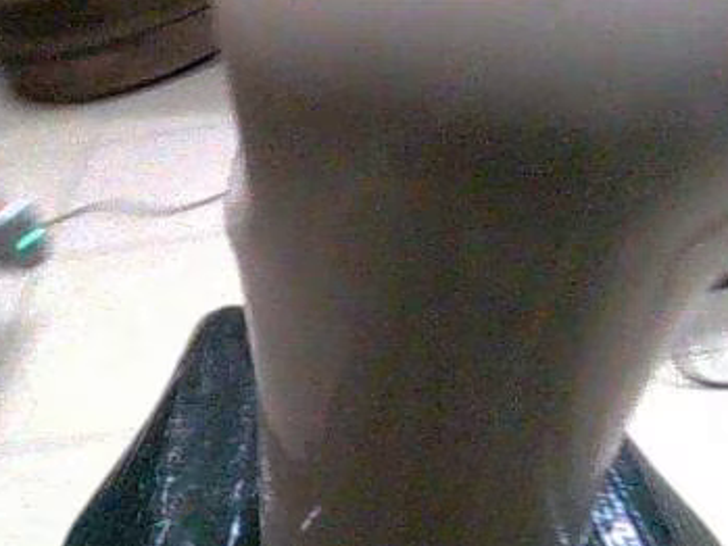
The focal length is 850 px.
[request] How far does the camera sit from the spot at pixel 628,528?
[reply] 0.063 metres
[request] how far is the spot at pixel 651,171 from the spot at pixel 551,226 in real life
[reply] 0.008 metres
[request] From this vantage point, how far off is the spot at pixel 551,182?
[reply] 0.052 metres
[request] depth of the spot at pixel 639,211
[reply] 0.055 metres
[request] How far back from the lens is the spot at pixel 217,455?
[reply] 0.062 metres
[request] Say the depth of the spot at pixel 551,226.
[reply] 0.053 metres
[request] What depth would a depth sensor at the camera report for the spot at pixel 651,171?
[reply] 0.055 metres
